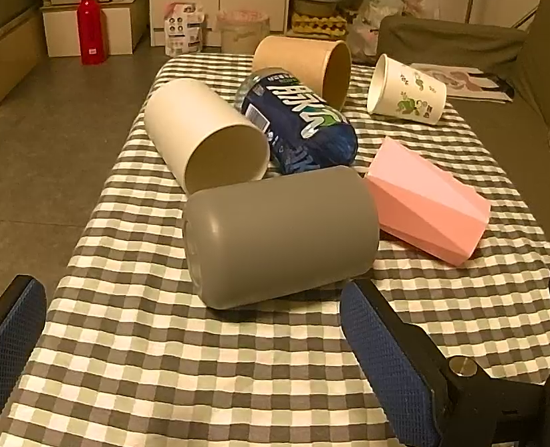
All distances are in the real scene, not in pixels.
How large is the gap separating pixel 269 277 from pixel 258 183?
52 mm

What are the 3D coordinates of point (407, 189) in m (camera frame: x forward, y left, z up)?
(0.268, -0.091, 0.020)

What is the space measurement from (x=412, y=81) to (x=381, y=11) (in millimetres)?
1761

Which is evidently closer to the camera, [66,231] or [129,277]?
[129,277]

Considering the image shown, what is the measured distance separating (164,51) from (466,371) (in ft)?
6.960

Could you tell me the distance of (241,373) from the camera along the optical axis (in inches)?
8.32

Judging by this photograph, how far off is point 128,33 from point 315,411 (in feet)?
6.581

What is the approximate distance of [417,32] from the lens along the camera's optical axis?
3.733 ft

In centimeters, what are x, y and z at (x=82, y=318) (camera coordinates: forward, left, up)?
(21.8, 11.0, -5.9)

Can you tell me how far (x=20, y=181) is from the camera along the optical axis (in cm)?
103.7

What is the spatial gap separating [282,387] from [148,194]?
0.182m

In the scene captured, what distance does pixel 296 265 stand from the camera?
0.715 ft

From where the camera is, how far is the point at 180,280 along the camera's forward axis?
254mm

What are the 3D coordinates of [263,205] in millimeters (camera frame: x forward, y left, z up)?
(215, 6, 10)

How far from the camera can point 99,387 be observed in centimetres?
19.0

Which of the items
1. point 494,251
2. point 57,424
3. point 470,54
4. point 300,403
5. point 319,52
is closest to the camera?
point 57,424

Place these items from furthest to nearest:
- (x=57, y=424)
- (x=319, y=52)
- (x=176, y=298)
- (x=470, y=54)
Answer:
(x=470, y=54), (x=319, y=52), (x=176, y=298), (x=57, y=424)

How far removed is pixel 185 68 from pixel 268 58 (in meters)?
0.151

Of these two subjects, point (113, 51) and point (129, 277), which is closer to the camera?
point (129, 277)

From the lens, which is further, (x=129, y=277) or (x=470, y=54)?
(x=470, y=54)

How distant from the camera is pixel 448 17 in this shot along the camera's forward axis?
174.1 centimetres

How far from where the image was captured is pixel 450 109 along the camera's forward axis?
0.503m

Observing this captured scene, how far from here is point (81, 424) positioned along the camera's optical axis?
172mm
